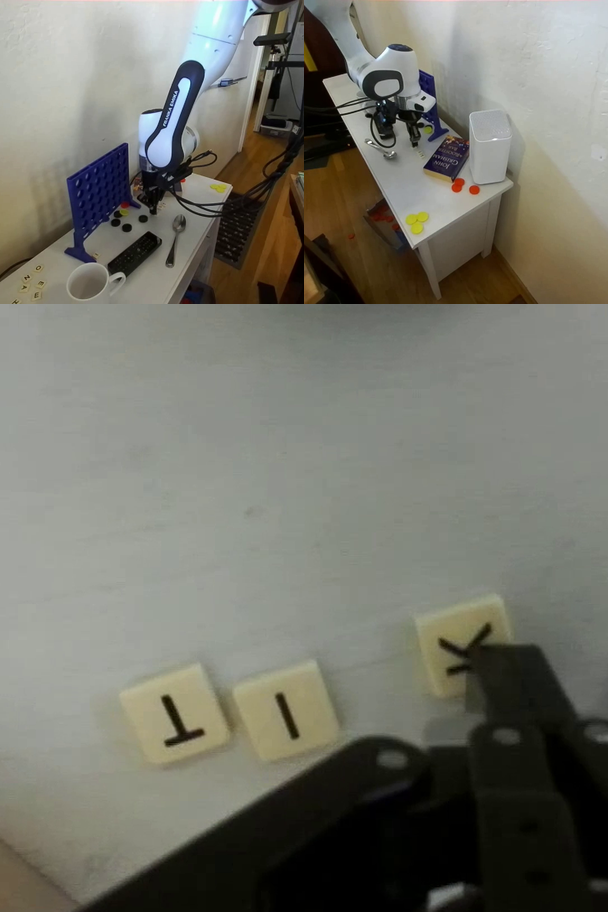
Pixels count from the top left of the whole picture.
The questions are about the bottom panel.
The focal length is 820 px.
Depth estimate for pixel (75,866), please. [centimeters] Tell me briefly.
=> 19.2 centimetres or so.
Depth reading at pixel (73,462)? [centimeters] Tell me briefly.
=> About 16.3 centimetres from the camera.
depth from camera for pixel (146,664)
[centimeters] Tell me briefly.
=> Estimated at 17.6 centimetres.
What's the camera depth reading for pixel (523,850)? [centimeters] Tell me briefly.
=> Depth: 9.2 centimetres.
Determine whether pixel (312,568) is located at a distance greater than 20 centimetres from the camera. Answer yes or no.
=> no
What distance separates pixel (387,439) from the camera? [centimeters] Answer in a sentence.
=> I'd estimate 15.9 centimetres.
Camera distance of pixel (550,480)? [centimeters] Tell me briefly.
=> 16.0 centimetres or so.
